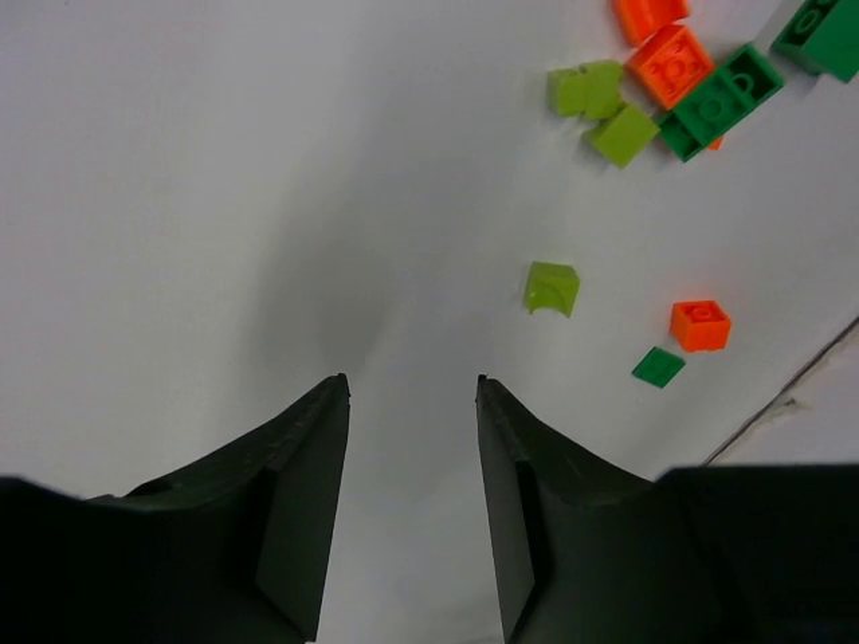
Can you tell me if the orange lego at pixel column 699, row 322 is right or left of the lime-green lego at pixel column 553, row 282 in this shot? Right
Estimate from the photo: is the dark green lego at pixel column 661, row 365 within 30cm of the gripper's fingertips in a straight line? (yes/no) Yes
